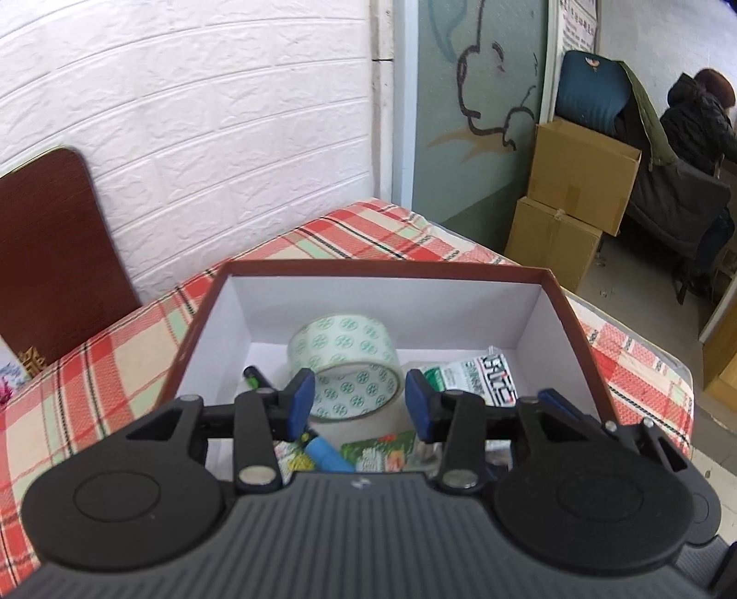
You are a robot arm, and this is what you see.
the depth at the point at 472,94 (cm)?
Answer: 71.4 cm
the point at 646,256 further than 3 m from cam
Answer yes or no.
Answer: no
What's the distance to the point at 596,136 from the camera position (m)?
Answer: 0.899 m
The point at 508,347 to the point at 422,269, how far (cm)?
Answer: 13.7 cm
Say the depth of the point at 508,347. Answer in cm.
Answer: 32.6 cm
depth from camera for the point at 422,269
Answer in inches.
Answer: 10.7 in
